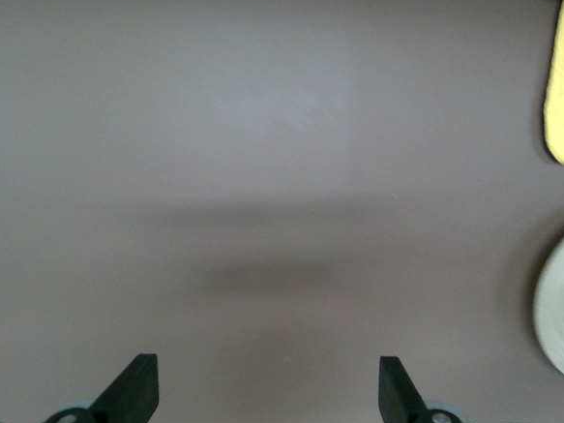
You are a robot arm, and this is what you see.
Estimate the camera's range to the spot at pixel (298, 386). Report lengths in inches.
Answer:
Around 21.9 inches
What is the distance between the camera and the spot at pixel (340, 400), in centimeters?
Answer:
Around 56.3 centimeters
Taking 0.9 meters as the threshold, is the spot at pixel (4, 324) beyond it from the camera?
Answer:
No
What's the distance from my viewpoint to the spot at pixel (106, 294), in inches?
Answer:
Around 20.7 inches
